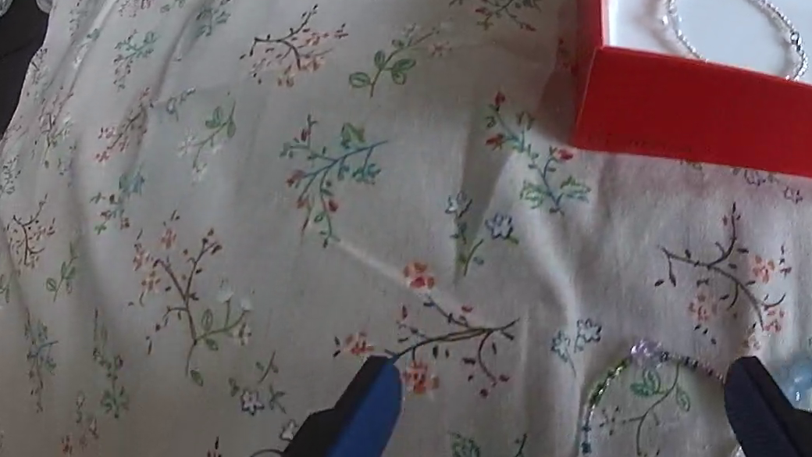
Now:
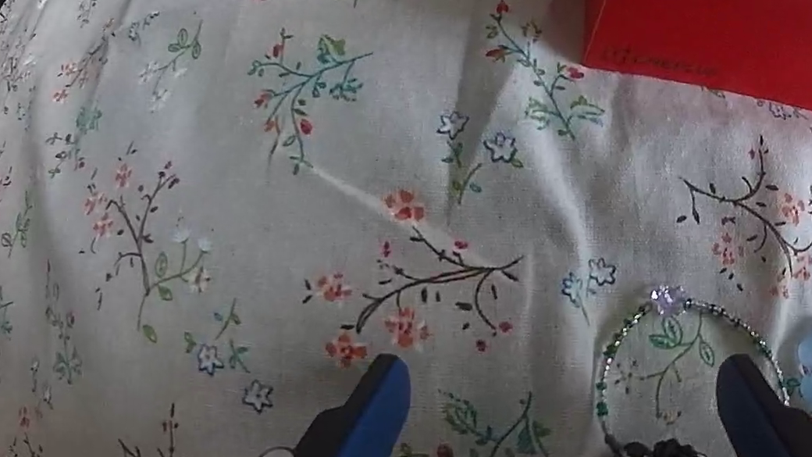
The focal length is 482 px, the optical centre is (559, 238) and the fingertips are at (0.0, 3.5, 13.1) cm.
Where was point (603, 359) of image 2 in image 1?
[589, 405]
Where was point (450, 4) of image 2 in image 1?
[454, 95]
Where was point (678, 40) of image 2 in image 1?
[654, 124]
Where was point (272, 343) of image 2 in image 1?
[306, 389]
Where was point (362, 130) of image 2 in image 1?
[381, 211]
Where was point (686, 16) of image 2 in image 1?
[658, 104]
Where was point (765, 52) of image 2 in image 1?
[734, 130]
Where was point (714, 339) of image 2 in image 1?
[690, 387]
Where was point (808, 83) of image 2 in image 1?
[779, 152]
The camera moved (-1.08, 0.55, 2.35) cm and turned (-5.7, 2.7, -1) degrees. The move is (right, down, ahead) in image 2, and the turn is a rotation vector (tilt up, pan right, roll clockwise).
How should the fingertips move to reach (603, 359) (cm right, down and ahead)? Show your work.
Match in image 1: (589, 405)
Lens distortion: small
Without the rotation = (589, 405) rotated by (5.7, -2.7, 1) degrees = (563, 353)
Shift in x = 563 − 603 = -40 px
Pixels from centre = 563 − 559 = 4 px
Depth = (focal length × move right − pixels from centre × move ahead) / shift = (482 × (-1.08) − 4 × 2.35) / (-40) = (-520.56 − 9.4) / (-40) = -529.96 / (-40) = 13.2 cm
Right of the camera = (x − centre x) × depth / focal length = (603 − 559) × 13.2 / 482 = 1.2 cm
Down from the camera = (y − centre y) × depth / focal length = (359 − 238) × 13.2 / 482 = 3.3 cm
From the fingertips = (right, down, depth) − fingertips = (1.2, 3.3, 13.2) − (0.0, 3.5, 13.1) = (1.2, -0.2, 0.1) cm
Between the fingers? yes
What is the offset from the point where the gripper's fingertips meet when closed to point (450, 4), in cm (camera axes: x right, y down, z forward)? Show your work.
Match in image 1: (454, 95)
Lens distortion: too large to triangulate
Depth ≈ 14.7 cm
Right of the camera ≈ -3.7 cm
Down from the camera ≈ -7.9 cm
From the fingertips = (right, down, depth) − fingertips = (-3.7, -7.9, 14.7) − (0.0, 3.5, 13.1) = (-3.7, -11.4, 1.6) cm
Between the fingers? no
